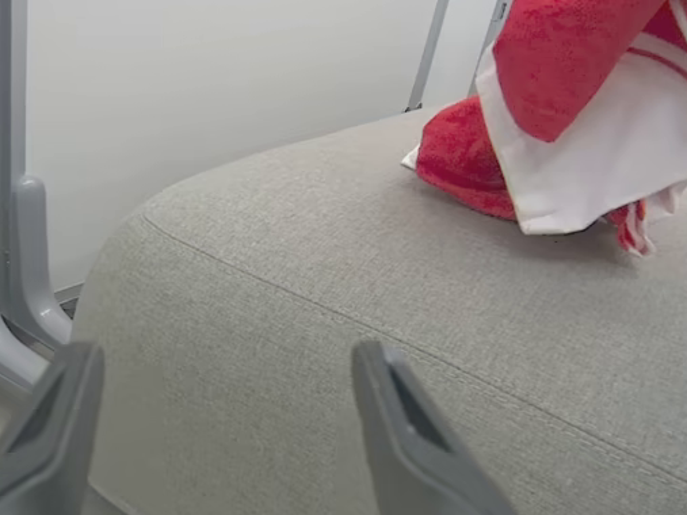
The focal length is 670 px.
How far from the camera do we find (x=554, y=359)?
1.150 feet

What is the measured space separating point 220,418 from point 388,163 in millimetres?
259

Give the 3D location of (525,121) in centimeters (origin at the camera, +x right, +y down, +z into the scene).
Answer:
(9.9, -7.4, 39.1)

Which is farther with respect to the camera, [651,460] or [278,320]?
[278,320]

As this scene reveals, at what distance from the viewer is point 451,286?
389 mm

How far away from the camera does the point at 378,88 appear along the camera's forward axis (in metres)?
1.398

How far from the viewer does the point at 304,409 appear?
368 mm

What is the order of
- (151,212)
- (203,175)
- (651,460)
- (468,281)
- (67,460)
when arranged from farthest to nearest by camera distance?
(203,175) → (151,212) → (468,281) → (651,460) → (67,460)

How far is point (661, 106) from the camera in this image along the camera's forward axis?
0.393 m

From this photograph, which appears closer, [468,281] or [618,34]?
[618,34]

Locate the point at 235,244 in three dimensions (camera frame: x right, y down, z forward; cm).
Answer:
(-6.8, -0.8, 41.7)

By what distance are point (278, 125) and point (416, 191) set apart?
66.1 centimetres

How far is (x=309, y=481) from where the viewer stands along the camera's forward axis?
1.221 feet

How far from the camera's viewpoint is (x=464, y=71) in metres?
1.539

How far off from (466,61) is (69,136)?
1.026m

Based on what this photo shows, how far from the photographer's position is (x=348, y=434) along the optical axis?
14.02 inches

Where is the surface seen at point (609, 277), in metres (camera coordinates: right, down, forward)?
(0.156, 0.013, 0.418)

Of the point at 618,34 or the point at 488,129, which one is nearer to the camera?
the point at 618,34

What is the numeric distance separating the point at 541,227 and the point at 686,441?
5.63 inches

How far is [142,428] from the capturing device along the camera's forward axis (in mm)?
434

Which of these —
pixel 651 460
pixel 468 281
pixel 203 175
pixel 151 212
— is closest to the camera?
pixel 651 460

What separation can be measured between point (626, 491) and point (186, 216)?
0.989ft

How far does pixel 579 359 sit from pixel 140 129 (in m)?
0.639
